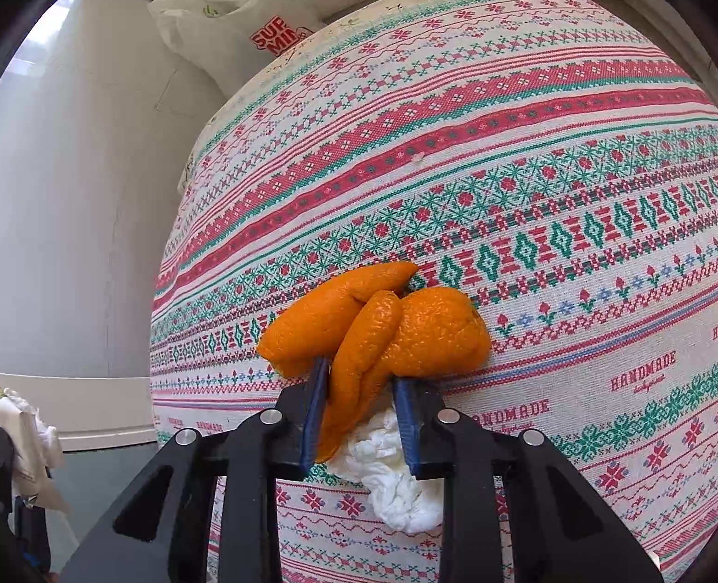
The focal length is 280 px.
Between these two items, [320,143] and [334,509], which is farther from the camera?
[320,143]

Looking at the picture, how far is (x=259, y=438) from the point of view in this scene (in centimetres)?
6.6

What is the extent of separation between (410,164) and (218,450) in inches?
5.82

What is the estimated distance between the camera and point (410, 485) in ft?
0.293

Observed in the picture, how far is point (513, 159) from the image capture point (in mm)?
109

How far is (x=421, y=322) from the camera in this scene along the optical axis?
97 millimetres

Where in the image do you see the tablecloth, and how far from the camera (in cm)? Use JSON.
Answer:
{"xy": [545, 223], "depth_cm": 10.1}

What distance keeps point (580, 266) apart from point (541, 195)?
36 millimetres

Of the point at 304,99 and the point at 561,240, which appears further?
the point at 304,99

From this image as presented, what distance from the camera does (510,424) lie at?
99 mm

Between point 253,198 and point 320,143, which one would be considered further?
point 253,198

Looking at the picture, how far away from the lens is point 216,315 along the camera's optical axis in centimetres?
19.8

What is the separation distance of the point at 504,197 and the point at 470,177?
0.063ft

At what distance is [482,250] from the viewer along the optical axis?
0.114 meters

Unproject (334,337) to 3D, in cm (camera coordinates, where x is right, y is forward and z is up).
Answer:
(-1.1, 12.1, -2.0)

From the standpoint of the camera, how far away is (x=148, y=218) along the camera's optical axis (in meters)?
0.379

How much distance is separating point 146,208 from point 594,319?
569 millimetres

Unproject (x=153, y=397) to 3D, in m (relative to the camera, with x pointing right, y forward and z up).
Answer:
(-0.244, 0.254, -0.124)

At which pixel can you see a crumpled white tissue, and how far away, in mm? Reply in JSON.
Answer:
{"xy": [398, 476], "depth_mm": 93}
